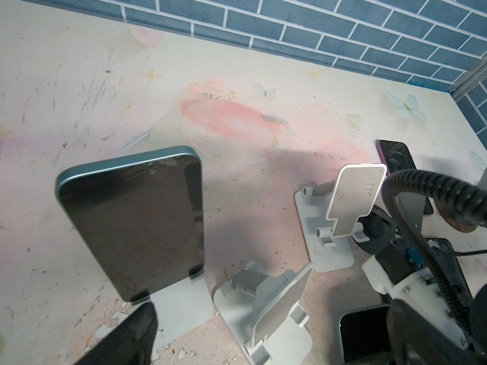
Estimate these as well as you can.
- Is the phone stand at (180, 309) right of the gripper or left of it?
- Left.
- After a 9.3 inches push forward along its pointing axis, is the end effector still shy of the phone stand at (180, 309)?
- No.
